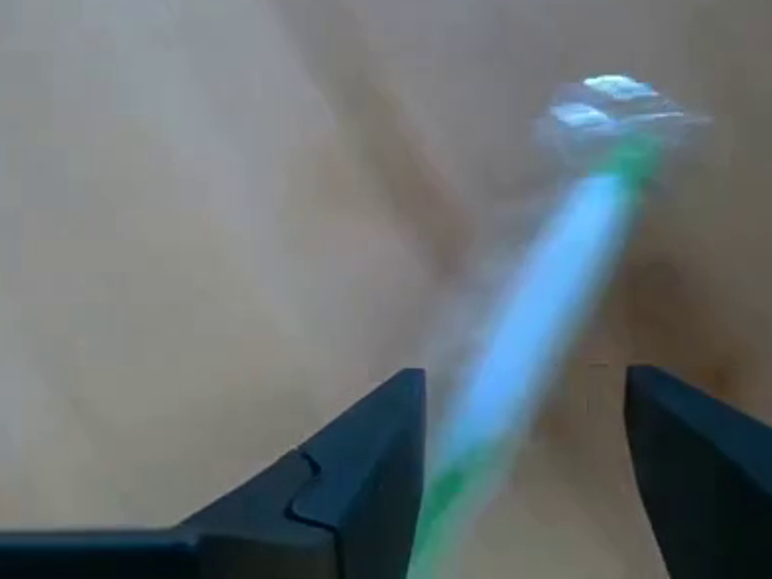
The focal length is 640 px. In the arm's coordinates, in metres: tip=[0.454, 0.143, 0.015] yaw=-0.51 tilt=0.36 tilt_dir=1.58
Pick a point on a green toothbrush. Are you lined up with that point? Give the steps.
Green toothbrush: at (562, 260)
Going straight down, the gripper lands at: (544, 370)
Error right in the picture ≈ 0.003 m
Error up in the picture ≈ 0.021 m
Picture right, in the arm's axes = (cos(yaw), sin(yaw)) = (cos(-0.51), sin(-0.51)) = (0.873, -0.488)
Picture up, in the arm's axes = (-sin(yaw), cos(yaw)) = (0.488, 0.873)
Move = error right × picture right + error up × picture up = 0.003 × (0.873, -0.488) + 0.021 × (0.488, 0.873) = (0.013, 0.017) m
Target = tip + move = (0.454, 0.143) + (0.013, 0.017) = (0.467, 0.160) m
Length of the move = √(0.013² + 0.017²) = 0.021 m
Lined up (within 0.02 m)? 0.021 ≥ 0.02, so no
